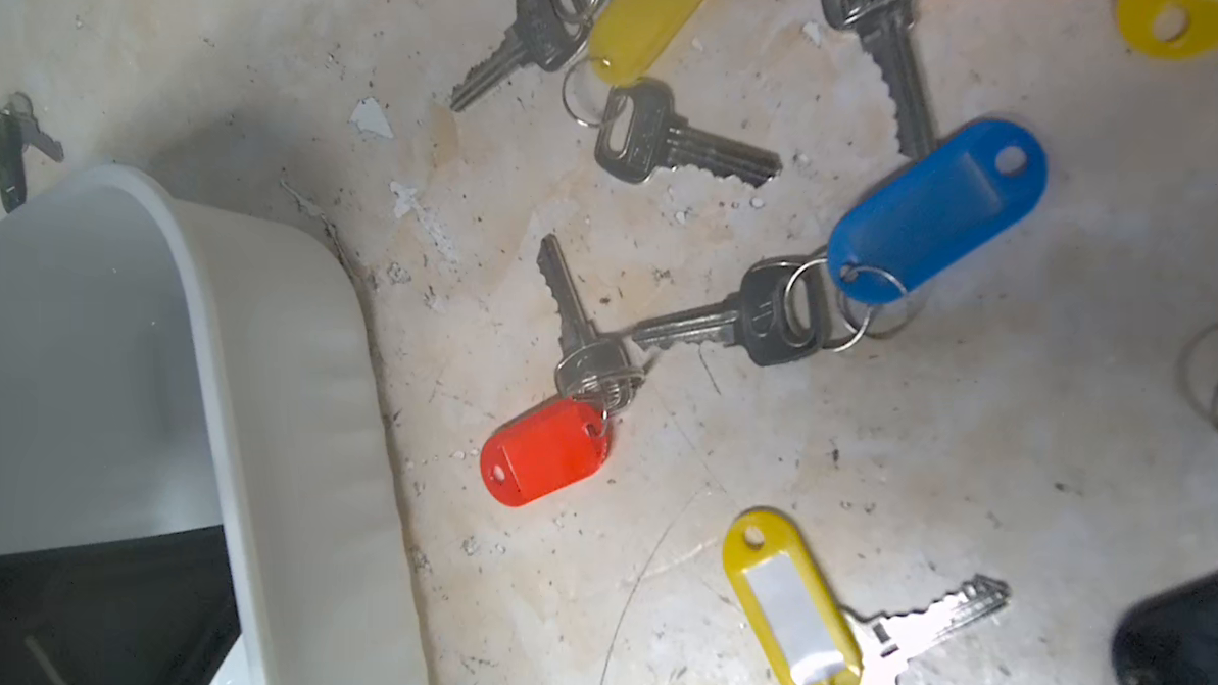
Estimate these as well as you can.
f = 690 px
[request] Suppose the image is cut down the middle and the two halves trade places. Would the plastic tag at column 965, row 194 then sit in the left-hand half?
[reply] yes
[request] Suppose the image is cut in two down the middle and only the left piece is saved. Is the plastic tag at column 965, row 194 in the saved piece?
[reply] no
